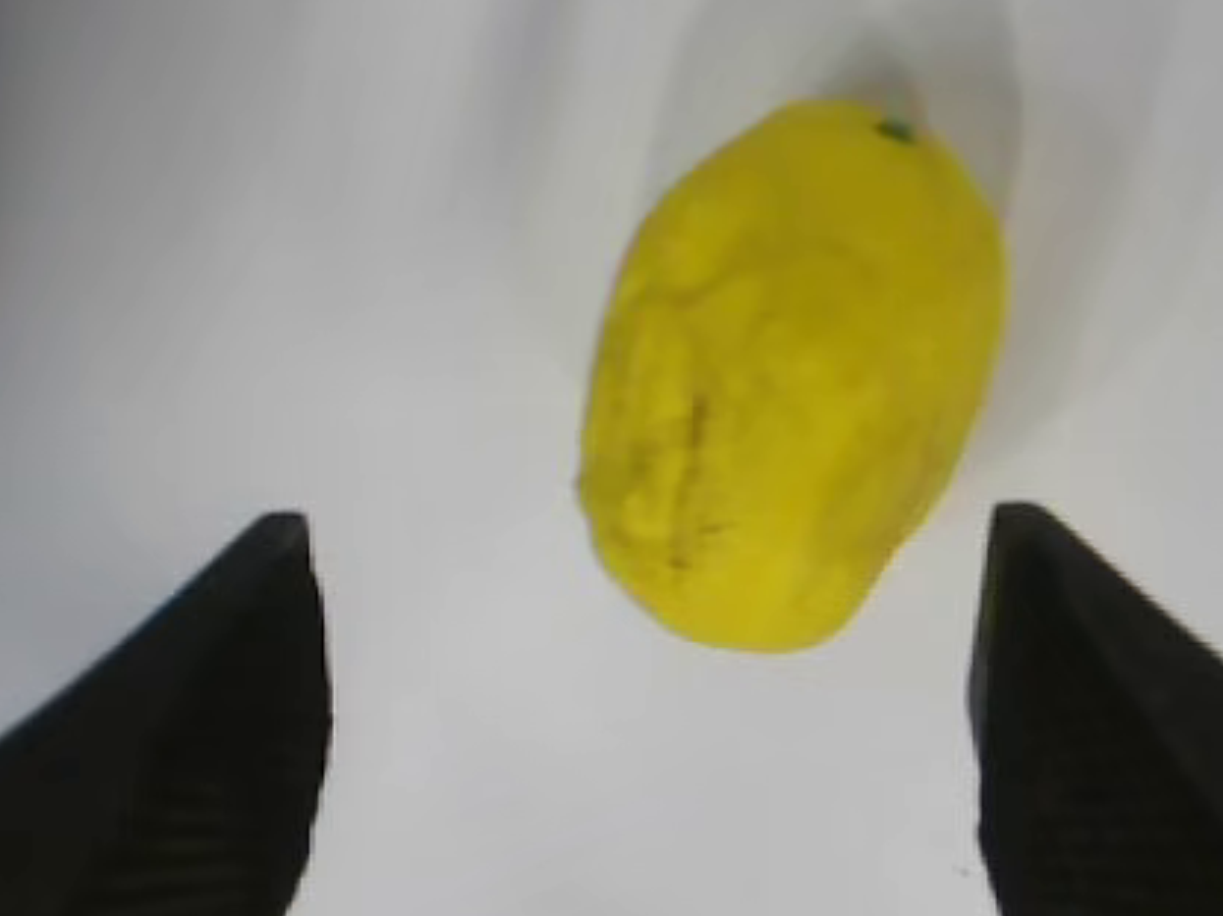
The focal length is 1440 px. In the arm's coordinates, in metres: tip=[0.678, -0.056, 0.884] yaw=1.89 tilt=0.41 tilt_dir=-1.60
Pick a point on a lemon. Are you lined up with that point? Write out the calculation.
Lemon: at (794, 375)
Where the gripper would land: (785, 419)
Error right in the image ≈ 0.000 m
Error up in the image ≈ 0.004 m
Image right, in the arm's axes = (cos(yaw), sin(yaw)) = (cos(1.89), sin(1.89)) = (-0.314, 0.949)
Image up, in the arm's axes = (-sin(yaw), cos(yaw)) = (-0.949, -0.314)
Move = error right × image right + error up × image up = 0.000 × (-0.314, 0.949) + 0.004 × (-0.949, -0.314) = (-0.004, -0.001) m
Target = tip + move = (0.678, -0.056) + (-0.004, -0.001) = (0.674, -0.057) m
Length of the move = √((-0.004)² + (-0.001)²) = 0.004 m
Lined up (within 0.02 m)? 0.004 < 0.02, so yes
